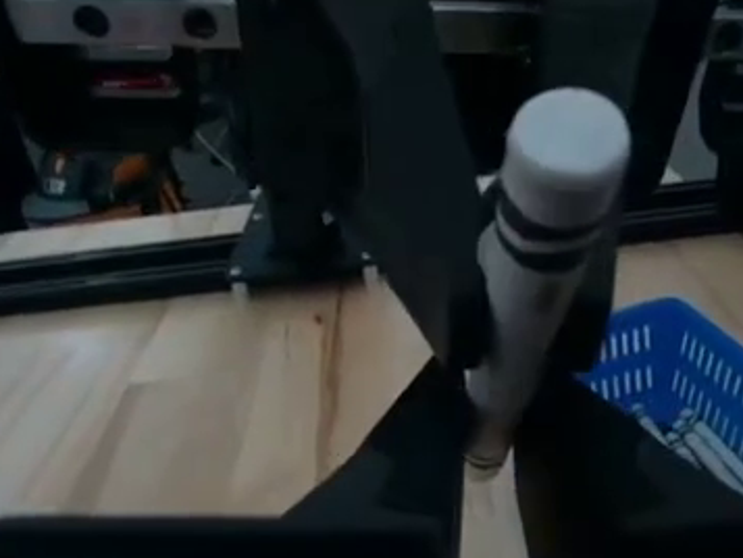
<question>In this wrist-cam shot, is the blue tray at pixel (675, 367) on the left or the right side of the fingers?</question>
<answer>Right.</answer>
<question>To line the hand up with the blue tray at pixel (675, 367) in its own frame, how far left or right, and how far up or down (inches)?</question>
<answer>5.1in right / 4.9in down.</answer>
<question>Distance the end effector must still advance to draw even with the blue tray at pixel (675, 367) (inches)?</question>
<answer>~9.5in.</answer>
